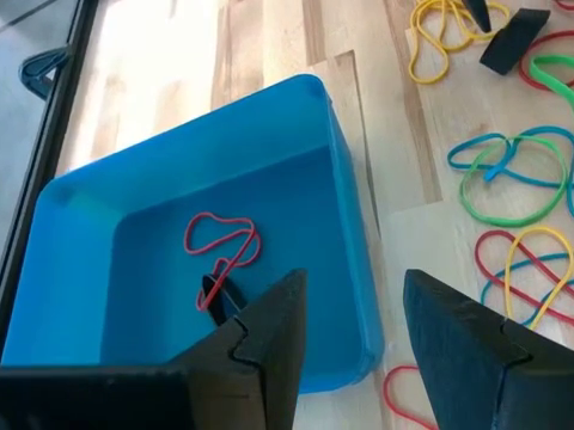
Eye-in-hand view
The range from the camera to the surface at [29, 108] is 252.3 cm.
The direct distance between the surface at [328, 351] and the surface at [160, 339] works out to 13.8 cm.
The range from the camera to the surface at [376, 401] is 21.6 cm.
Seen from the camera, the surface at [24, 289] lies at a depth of 29.6 cm.
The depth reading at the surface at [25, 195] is 44.2 cm.
